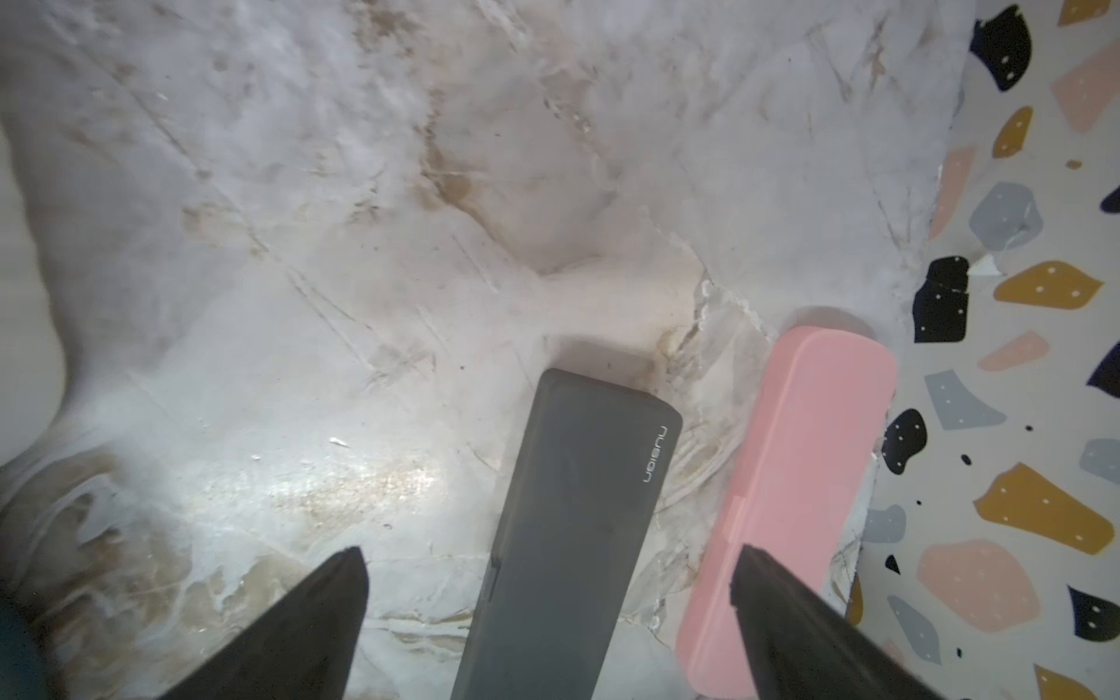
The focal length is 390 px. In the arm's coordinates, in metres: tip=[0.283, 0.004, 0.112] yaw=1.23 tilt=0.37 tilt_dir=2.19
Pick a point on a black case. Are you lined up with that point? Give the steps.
Black case: at (601, 433)
Going straight down, the gripper lands at: (509, 421)
Offset right in the image ≈ 0.038 m
Offset up in the image ≈ 0.001 m
Image right, in the arm's axes = (cos(yaw), sin(yaw)) = (cos(1.23), sin(1.23)) = (0.334, 0.942)
Image up, in the arm's axes = (-sin(yaw), cos(yaw)) = (-0.942, 0.334)
Move = offset right · image right + offset up · image up = 0.038 · (0.334, 0.942) + 0.001 · (-0.942, 0.334) = (0.012, 0.036) m
Target = tip + move = (0.283, 0.004) + (0.012, 0.036) = (0.295, 0.040) m
Distance to move = √(0.012² + 0.036²) = 0.038 m
Lined up (within 0.02 m)? 0.038 ≥ 0.02, so no
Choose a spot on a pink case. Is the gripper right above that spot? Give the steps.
Pink case: at (818, 419)
Going straight down, the gripper lands at: (509, 421)
Offset right in the image ≈ 0.169 m
Offset up in the image ≈ -0.006 m
Image right, in the arm's axes = (cos(yaw), sin(yaw)) = (cos(1.23), sin(1.23)) = (0.334, 0.942)
Image up, in the arm's axes = (-sin(yaw), cos(yaw)) = (-0.942, 0.334)
Move = offset right · image right + offset up · image up = 0.169 · (0.334, 0.942) + (-0.006) · (-0.942, 0.334) = (0.062, 0.157) m
Target = tip + move = (0.283, 0.004) + (0.062, 0.157) = (0.345, 0.161) m
Distance to move = √(0.062² + 0.157²) = 0.169 m
Lined up (within 0.02 m)? 0.169 ≥ 0.02, so no
